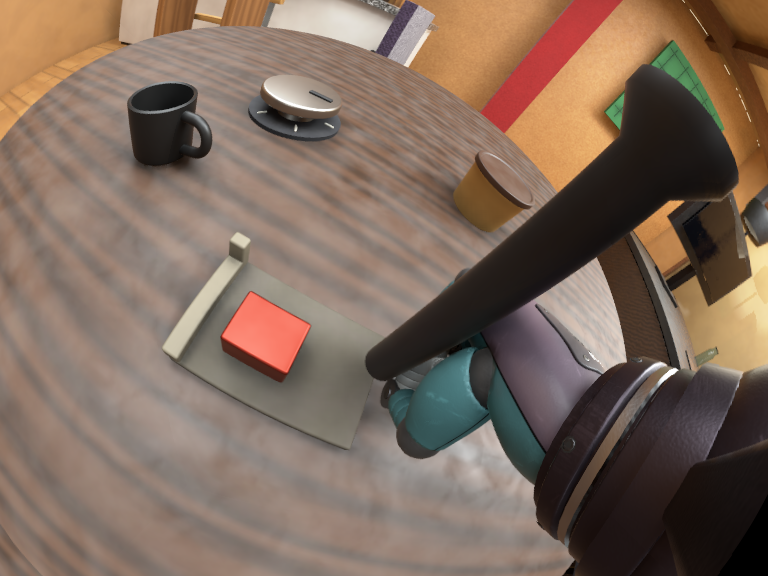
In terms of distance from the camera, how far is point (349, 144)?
349 mm

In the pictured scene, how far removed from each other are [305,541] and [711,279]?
3.042 meters

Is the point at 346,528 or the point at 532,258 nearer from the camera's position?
the point at 532,258

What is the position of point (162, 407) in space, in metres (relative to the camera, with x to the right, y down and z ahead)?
(-0.134, 0.072, 0.130)

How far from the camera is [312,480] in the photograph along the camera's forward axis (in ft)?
0.497

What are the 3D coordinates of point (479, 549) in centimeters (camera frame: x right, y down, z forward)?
(7.9, 21.6, 16.3)

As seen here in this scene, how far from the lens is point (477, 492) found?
0.192 m

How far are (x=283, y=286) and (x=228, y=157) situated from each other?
0.537 ft

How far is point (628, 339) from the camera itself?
1273 mm

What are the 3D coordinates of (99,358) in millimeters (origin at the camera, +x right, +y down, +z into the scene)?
(-183, 45, 119)

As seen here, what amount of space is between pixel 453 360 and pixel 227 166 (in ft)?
0.889

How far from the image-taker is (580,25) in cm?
141.1

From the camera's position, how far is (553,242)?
6.3cm

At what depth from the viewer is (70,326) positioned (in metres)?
0.114

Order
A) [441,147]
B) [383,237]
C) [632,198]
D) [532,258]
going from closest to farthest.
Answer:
[632,198]
[532,258]
[383,237]
[441,147]

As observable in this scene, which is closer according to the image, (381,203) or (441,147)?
(381,203)

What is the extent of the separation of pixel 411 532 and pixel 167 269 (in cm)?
25.8

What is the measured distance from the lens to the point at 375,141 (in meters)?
0.383

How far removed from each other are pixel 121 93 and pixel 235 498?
0.483m

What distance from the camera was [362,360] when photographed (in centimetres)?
20.3

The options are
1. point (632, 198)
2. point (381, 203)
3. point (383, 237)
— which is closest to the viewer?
point (632, 198)

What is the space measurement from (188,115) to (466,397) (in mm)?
281

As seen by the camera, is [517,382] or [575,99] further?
[575,99]
